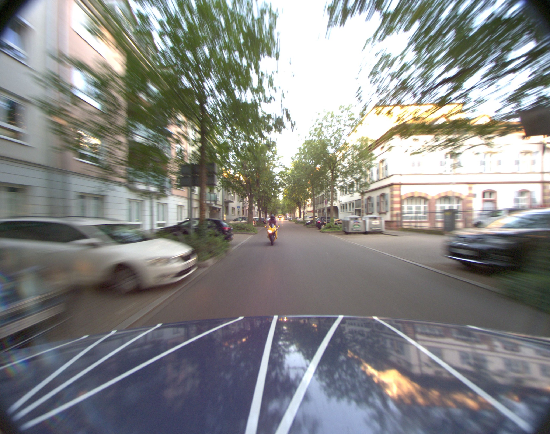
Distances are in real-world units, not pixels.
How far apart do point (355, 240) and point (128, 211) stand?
1459 cm

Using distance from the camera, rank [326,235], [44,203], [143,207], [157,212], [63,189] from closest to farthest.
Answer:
[44,203], [63,189], [143,207], [157,212], [326,235]

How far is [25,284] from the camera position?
2473mm

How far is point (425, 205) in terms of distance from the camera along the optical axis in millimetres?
18658

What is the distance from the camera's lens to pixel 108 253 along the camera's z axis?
152 inches

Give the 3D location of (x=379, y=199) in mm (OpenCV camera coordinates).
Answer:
(11227, -2128, 20911)

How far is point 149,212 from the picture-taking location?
1334cm

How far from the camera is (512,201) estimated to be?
1814 cm

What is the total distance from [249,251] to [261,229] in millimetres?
16000

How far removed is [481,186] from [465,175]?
6.00 ft

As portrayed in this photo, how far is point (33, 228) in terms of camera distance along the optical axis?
13.0 ft

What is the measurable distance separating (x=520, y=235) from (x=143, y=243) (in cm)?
939

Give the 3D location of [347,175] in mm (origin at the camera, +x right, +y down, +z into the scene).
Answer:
(6556, -4041, 17803)

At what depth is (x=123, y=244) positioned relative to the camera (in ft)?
15.0

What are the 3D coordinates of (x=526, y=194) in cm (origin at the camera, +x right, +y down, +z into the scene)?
(2376, -238, 1832)

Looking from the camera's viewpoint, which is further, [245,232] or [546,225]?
[245,232]

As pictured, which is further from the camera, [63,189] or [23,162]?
[63,189]

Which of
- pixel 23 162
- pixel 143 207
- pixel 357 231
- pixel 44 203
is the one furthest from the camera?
pixel 357 231

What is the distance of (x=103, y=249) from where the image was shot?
3841 millimetres

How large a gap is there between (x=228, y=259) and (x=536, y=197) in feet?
93.5

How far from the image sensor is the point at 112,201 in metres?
10.4

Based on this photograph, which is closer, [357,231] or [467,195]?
[357,231]

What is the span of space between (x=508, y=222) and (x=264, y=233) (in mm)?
16248
